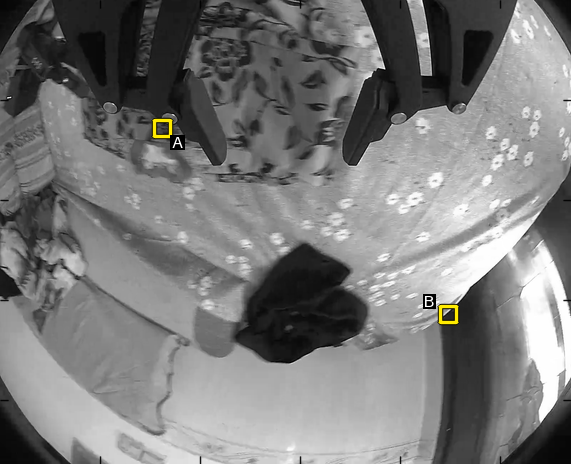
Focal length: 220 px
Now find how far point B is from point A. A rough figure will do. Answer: 115 cm.
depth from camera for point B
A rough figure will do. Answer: 71 cm.
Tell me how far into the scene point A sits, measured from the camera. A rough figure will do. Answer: 28 cm.
